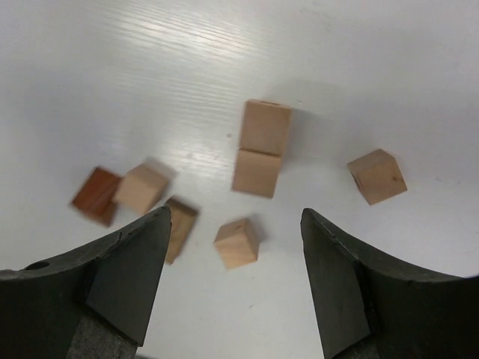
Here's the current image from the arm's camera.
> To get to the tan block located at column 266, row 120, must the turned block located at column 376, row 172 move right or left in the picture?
left
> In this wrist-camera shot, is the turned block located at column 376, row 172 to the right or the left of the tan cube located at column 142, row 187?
right
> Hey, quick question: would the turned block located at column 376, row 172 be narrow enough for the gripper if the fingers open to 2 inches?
Yes
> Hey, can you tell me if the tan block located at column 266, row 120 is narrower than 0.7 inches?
No
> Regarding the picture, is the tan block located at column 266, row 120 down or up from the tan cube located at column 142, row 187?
up
